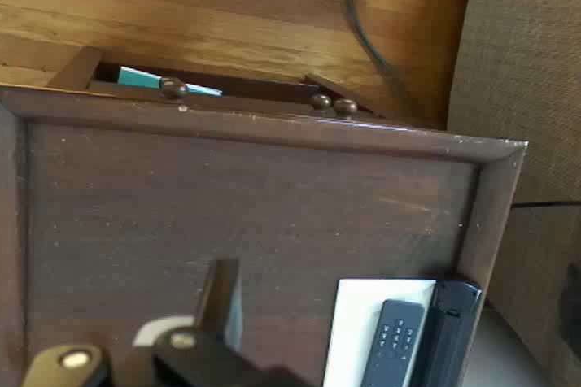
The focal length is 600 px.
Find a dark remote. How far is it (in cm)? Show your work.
Position in the image: (390, 354)
Opposite edges: (367, 354), (411, 366)
Size in pixels = sqrt((411 - 367)^2 + (366 - 354)^2) = 46 px
Physical size ≈ 4.8 cm
Distance = focal length * physical size / size in pixels = 600 * 4.8 / 46 = 62.6 cm
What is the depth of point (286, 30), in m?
1.196
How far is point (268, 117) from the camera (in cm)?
53.1
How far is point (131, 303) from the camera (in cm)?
57.6
